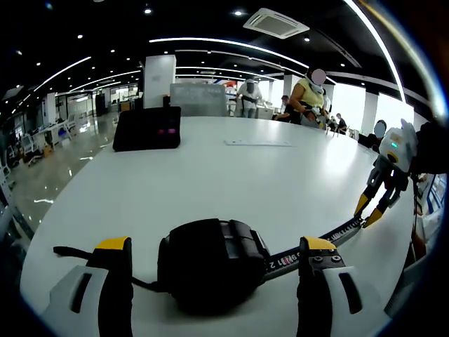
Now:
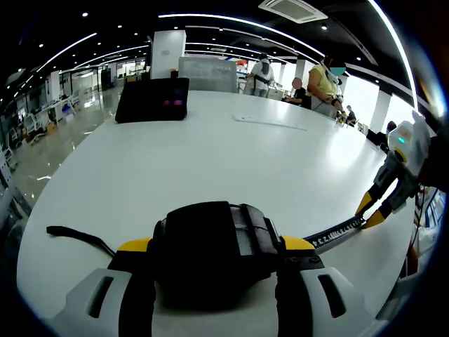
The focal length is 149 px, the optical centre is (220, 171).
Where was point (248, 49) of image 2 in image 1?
[236, 70]
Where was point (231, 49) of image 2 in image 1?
[220, 71]
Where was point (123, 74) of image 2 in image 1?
[117, 99]
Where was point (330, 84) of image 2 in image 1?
[315, 95]
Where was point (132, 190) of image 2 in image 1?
[135, 215]
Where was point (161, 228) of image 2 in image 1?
[165, 243]
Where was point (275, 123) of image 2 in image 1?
[265, 143]
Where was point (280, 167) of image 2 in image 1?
[271, 185]
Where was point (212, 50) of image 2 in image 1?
[201, 74]
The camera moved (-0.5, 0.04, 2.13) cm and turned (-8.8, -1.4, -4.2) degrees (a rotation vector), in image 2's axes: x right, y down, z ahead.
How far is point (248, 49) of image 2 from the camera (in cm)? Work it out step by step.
In image 1: (236, 70)
Lens distortion: too large to triangulate
Depth by eye ≈ 457.3 cm
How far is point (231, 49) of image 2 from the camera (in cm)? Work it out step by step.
In image 1: (220, 71)
Lens distortion: too large to triangulate
Depth by eye ≈ 471.1 cm
